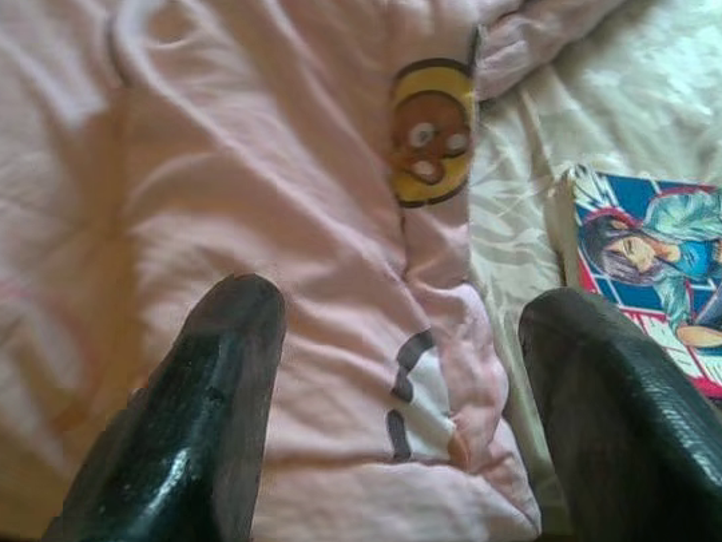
### The spot at (x=342, y=153) and the spot at (x=650, y=87): distance?
A) 7 inches B) 11 inches C) 18 inches D) 28 inches
B

### Could you tell me how far apart the spot at (x=48, y=297) and the spot at (x=264, y=52) really are?
A) 4 inches B) 11 inches C) 18 inches D) 6 inches
D

### What's the camera's distance to the spot at (x=264, y=52)?
A) 10 inches B) 4 inches C) 7 inches
A

### When you look at this picture and think about how far things are from the camera, which would you say is nearer, the spot at (x=342, y=153) or the spot at (x=667, y=60)?
A) the spot at (x=342, y=153) B) the spot at (x=667, y=60)
A

### What depth would a depth sensor at the camera report for the spot at (x=650, y=87)?
A) 16 inches B) 27 inches C) 10 inches
A

### Relative to the camera, is the spot at (x=48, y=297) nearer than the spot at (x=227, y=378)?
A) Yes B) No
B

